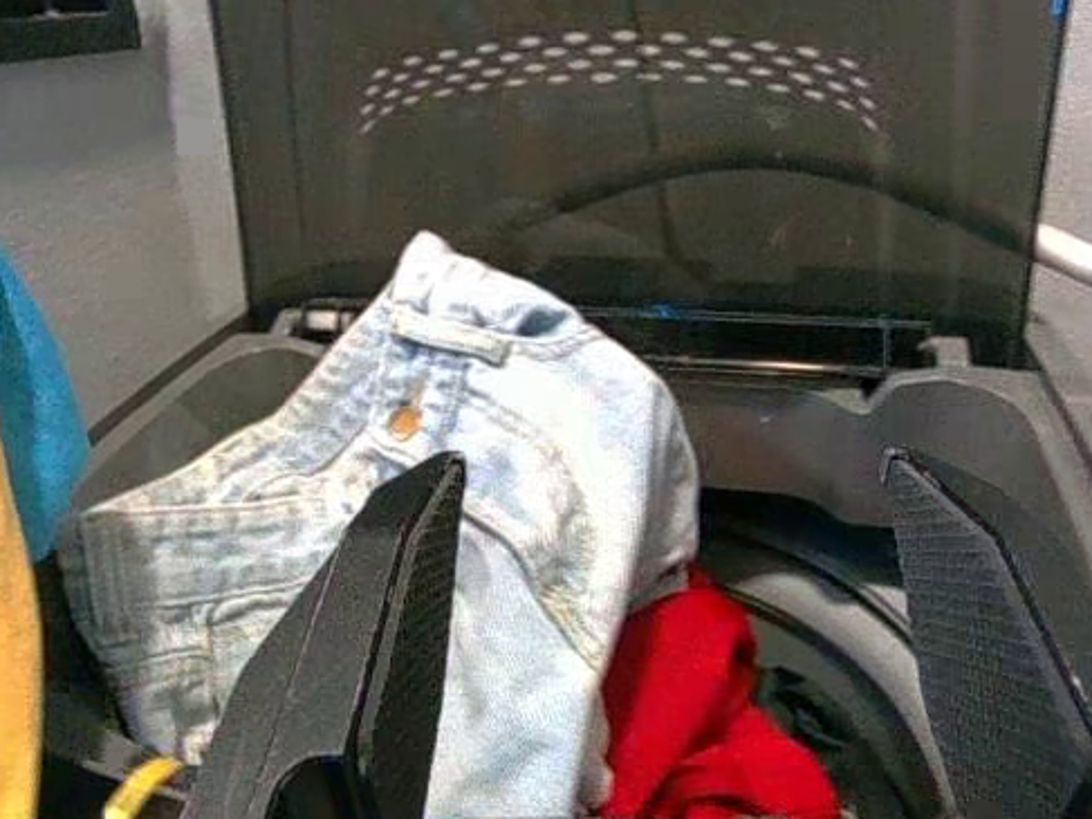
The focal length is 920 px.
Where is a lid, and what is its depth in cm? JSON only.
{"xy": [689, 68], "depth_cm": 45.0}
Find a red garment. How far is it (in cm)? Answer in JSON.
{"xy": [698, 761], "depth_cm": 37.5}
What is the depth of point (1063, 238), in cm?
43.7
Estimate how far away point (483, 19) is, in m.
0.459
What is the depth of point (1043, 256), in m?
0.442
